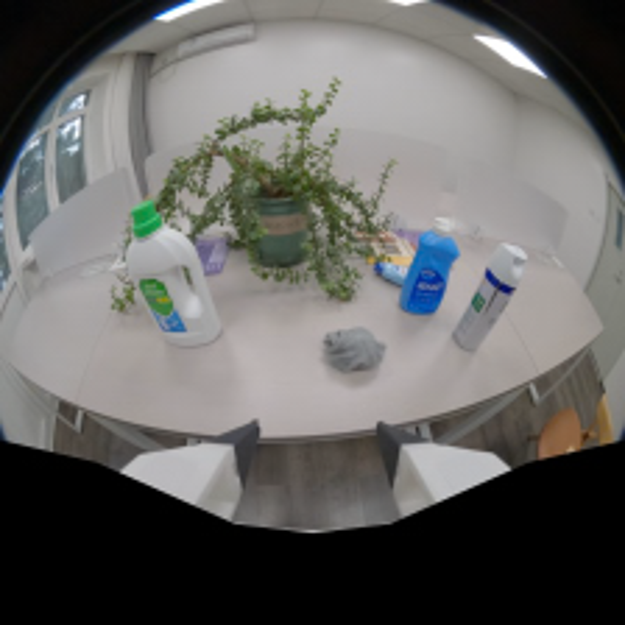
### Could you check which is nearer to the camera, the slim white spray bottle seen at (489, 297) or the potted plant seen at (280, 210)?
slim white spray bottle

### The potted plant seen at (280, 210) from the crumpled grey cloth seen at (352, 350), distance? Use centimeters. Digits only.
29.8

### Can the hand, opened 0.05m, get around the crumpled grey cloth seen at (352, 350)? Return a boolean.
False

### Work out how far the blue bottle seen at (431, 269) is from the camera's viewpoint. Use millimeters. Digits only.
382

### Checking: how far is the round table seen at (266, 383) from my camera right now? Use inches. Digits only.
13.9

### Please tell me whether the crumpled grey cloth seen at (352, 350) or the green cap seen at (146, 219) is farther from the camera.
crumpled grey cloth

